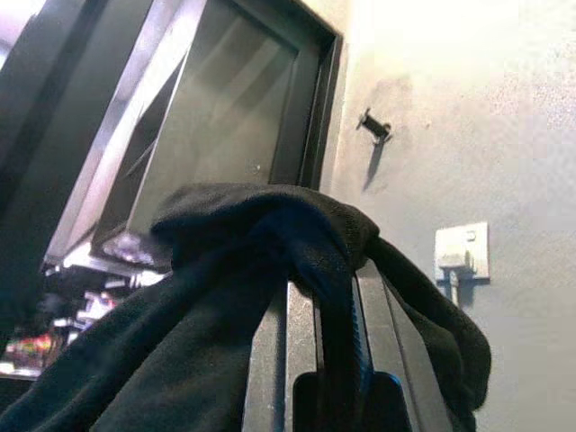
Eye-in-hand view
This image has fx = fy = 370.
Q: Identify the one closer to the camera: the spot at pixel [482, 158] or the spot at pixel [200, 418].
A. the spot at pixel [482, 158] B. the spot at pixel [200, 418]
A: B
Q: What's the depth to the spot at pixel [252, 417]?
A. 4.0 in B. 2.5 in C. 6.6 in D. 10.9 in
A: B
Q: Can you estimate how far the spot at pixel [459, 364] is from the spot at pixel [252, 417]?
A. 9.0 in B. 1.2 in C. 2.4 in D. 4.6 in
A: C
Q: Work out how far the spot at pixel [205, 311] is from the camera's viewpoint.
A. 15.7 in B. 7.7 in C. 1.9 in D. 3.8 in
A: D
Q: how far away is the spot at pixel [449, 221] from the camera in this shot
A. 23.2 in B. 41.3 in C. 7.4 in D. 13.1 in
A: A
Q: what is distance of the spot at pixel [152, 327] to the camera
A. 27.1 in B. 14.5 in C. 4.2 in D. 7.8 in
A: C
Q: How far is the spot at pixel [152, 327] from the spot at pixel [200, 418]?
A. 2.7 in B. 1.5 in
A: B
Q: Does the spot at pixel [459, 364] lie beyond 9 in of the camera?
A. No B. Yes
A: A
